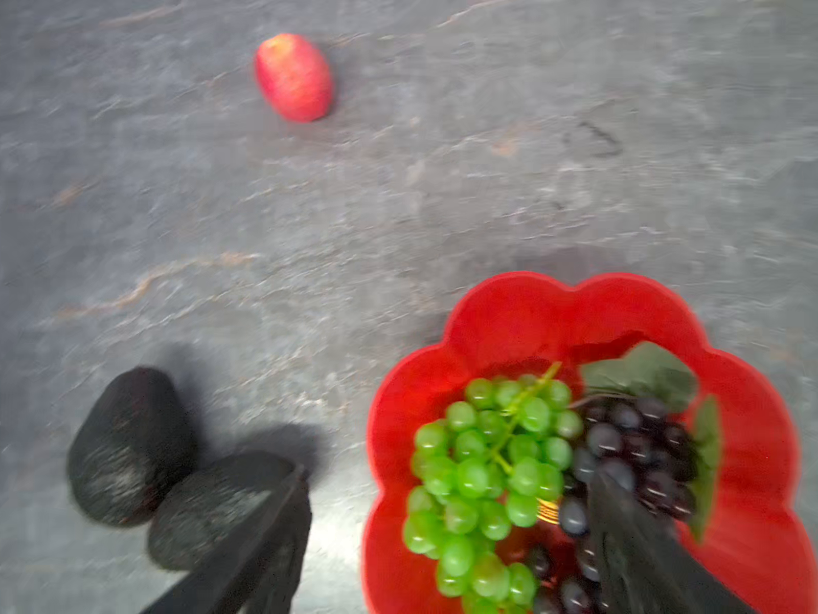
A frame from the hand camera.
<question>If the robot moves its gripper to the left, does the gripper head away from the red scalloped fruit bowl at (522, 323)? Answer in JSON.</question>
<answer>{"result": true}</answer>
<question>Is the leaf at (706, 433) within 40 centimetres of the gripper's fingertips in a straight line? Answer in JSON.</question>
<answer>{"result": true}</answer>
<question>The leaf at (706, 433) is the destination. Which way should the red apple at (294, 75) be pushed: left or right? Answer in JSON.</question>
<answer>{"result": "right"}</answer>
<question>To drag the red apple at (294, 75) across to the leaf at (706, 433), does it go up or down in the image? Answer in JSON.</question>
<answer>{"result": "down"}</answer>
<question>Against the leaf at (706, 433), is the red scalloped fruit bowl at (522, 323) down or up in the picture? Answer in JSON.</question>
<answer>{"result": "up"}</answer>
